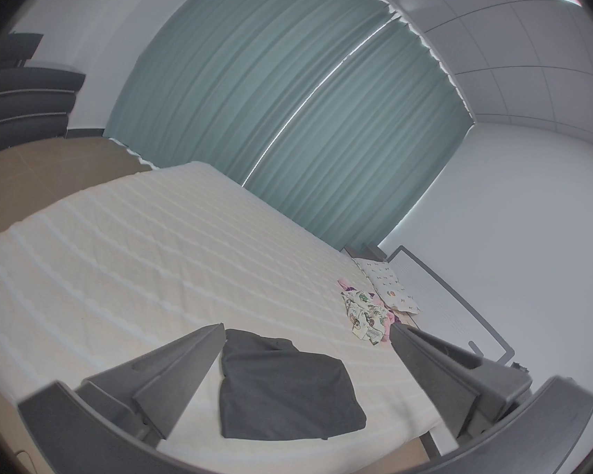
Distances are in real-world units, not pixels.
Operator: dist the spot at (x=390, y=198) to the spot at (x=280, y=89)?
Robot: 160 cm
Operator: I need to know: is the spot at (x=327, y=157) over 300 cm from the camera? Return a boolean.
Robot: false
Operator: camera to the spot at (x=387, y=91) distance pls
Robot: 136 cm
Operator: When you look at this picture and think about how far things are from the camera, which would you say is nearer, the spot at (x=390, y=198) or the spot at (x=265, y=163)?
Robot: the spot at (x=265, y=163)
Operator: I want to know how far the spot at (x=374, y=198) is from the camera.
Robot: 187 cm
